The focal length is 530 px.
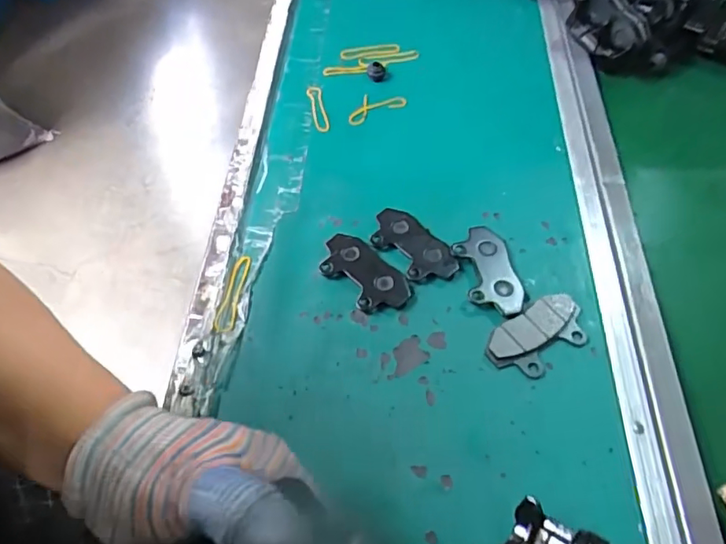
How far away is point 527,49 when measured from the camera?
568mm

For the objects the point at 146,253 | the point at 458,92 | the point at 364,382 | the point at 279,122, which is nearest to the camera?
the point at 364,382

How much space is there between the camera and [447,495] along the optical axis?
298mm

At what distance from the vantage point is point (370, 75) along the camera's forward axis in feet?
1.655

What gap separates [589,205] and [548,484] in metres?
0.215

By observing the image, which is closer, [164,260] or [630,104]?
[630,104]

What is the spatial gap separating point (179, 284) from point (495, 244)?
1.033m

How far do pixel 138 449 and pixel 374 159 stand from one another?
306mm

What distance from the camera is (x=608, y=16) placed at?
49.4cm

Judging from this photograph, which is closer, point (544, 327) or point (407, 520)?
point (407, 520)

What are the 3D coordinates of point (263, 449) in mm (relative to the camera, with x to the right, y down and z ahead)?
(-45, 79, 235)

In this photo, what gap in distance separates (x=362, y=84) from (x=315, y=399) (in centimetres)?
31.1

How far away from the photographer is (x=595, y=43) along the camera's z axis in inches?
20.26

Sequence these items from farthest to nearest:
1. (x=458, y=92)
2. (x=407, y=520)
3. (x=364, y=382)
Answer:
1. (x=458, y=92)
2. (x=364, y=382)
3. (x=407, y=520)

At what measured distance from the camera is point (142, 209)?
136.3 cm

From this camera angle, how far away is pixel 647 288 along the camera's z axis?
1.200ft

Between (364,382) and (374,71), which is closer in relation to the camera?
(364,382)

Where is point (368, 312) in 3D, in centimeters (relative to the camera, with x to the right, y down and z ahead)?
(0.4, 2.8, 36.0)

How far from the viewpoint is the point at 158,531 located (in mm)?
205

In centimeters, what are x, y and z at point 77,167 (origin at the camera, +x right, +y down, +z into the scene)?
(-82.5, -30.4, 152.0)

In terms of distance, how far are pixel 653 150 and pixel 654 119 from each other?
44mm

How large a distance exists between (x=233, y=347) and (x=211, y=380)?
0.027 m

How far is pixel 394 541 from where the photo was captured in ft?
0.923
